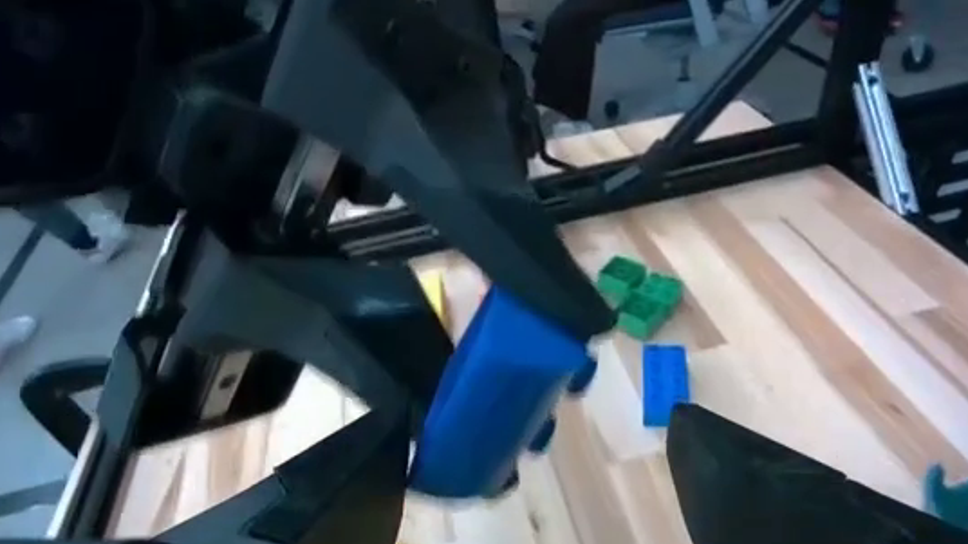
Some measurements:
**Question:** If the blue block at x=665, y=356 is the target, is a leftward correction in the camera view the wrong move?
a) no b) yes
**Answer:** b

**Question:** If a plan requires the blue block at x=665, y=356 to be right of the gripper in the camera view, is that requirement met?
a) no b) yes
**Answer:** b

